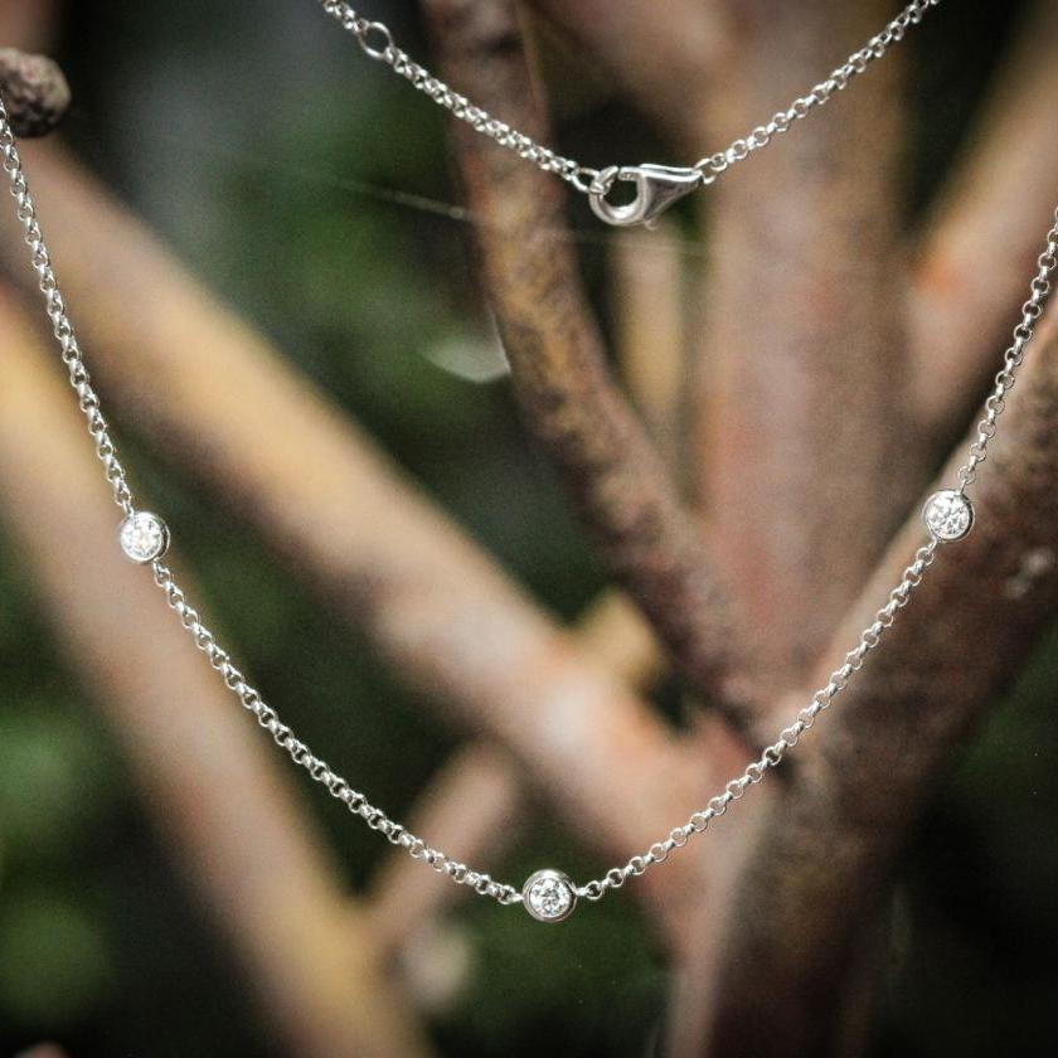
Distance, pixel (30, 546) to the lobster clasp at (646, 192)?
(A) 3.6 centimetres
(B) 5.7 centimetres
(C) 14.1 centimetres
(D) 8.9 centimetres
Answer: D
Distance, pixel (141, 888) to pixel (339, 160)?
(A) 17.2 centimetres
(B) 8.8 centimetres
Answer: B
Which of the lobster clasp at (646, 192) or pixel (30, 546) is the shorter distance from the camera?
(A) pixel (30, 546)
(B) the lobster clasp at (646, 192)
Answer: B
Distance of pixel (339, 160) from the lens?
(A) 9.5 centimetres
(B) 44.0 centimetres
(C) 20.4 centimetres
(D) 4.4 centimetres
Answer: C
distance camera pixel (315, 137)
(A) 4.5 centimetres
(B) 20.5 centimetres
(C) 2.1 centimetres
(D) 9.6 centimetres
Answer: B
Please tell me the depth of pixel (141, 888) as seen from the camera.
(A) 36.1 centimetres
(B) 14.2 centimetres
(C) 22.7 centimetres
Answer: C
